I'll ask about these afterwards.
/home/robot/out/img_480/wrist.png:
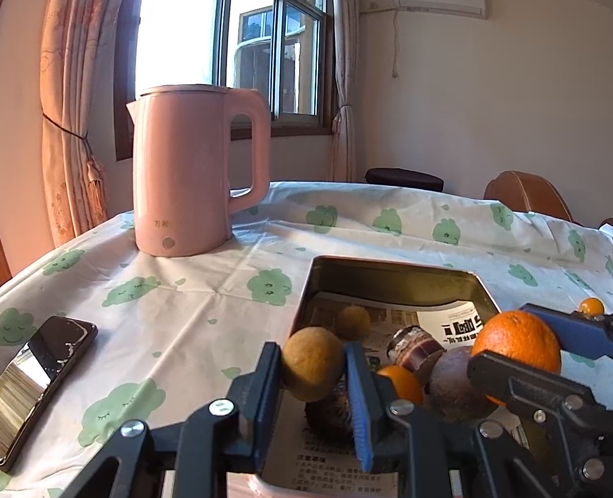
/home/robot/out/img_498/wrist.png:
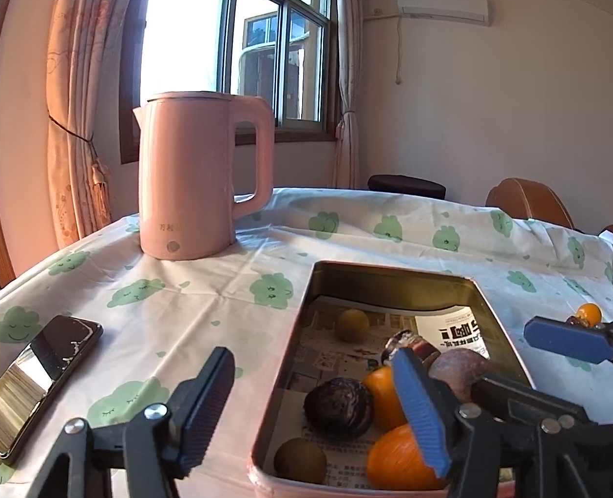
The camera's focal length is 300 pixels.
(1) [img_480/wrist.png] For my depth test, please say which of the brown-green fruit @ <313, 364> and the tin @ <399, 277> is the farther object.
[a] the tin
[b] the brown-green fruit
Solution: a
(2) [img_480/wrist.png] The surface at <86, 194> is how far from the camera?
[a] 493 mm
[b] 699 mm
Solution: b
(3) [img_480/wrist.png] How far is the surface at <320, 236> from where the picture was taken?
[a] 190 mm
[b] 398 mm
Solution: b
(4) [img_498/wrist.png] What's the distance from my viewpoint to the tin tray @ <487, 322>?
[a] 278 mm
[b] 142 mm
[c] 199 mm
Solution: c
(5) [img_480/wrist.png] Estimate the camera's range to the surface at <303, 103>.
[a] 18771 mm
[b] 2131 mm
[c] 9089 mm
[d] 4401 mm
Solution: b
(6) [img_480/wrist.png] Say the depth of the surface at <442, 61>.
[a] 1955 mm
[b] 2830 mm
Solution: a
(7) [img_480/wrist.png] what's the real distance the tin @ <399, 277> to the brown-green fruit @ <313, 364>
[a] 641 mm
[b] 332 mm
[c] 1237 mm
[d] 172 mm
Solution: d
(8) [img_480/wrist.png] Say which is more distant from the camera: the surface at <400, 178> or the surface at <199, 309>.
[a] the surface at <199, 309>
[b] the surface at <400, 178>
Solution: b
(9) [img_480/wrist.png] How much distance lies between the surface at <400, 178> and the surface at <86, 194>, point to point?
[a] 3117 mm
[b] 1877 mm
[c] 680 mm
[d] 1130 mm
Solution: b
